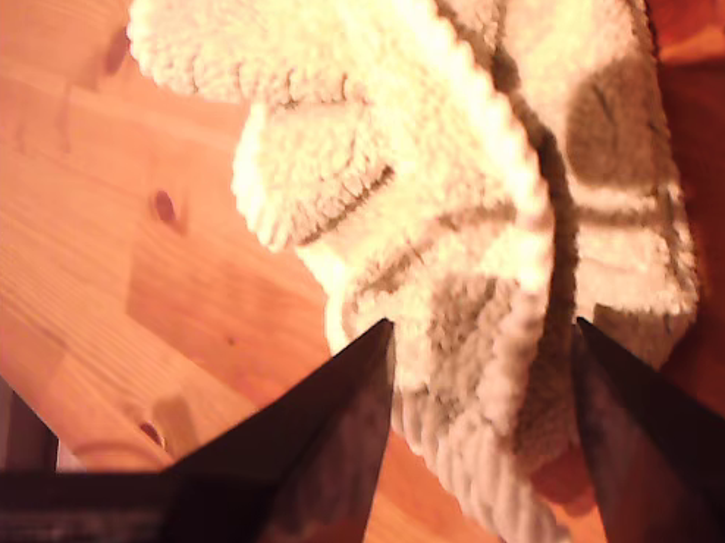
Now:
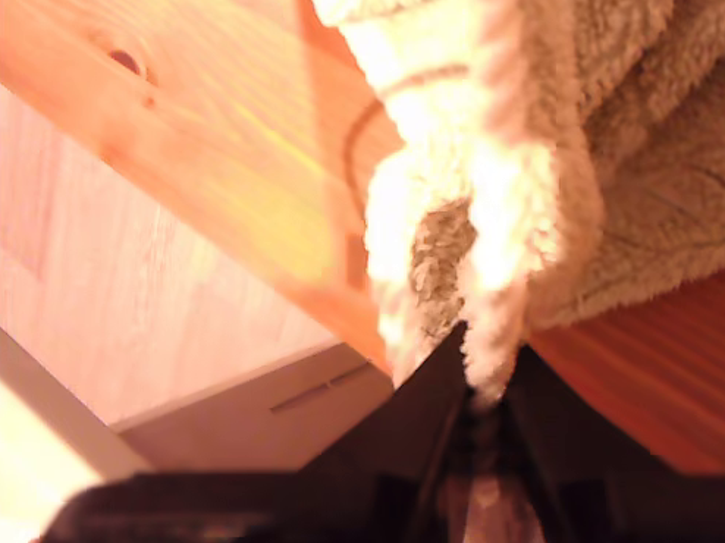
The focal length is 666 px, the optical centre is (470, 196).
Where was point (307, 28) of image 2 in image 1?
hidden
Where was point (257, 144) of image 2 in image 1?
hidden
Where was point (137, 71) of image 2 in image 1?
[159, 442]
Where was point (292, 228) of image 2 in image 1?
out of view
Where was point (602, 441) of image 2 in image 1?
on the gripper
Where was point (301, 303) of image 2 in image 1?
out of view
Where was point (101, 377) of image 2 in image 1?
out of view
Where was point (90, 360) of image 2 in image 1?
out of view
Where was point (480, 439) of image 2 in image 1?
on the gripper
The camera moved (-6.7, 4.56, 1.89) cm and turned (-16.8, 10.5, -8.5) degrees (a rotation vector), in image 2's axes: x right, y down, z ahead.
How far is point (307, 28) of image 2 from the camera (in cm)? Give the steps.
Match in image 1: hidden, so can't triangulate
Depth: about 21.5 cm
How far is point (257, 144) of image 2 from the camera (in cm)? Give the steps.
Match in image 1: hidden, so can't triangulate
Depth: about 23.3 cm
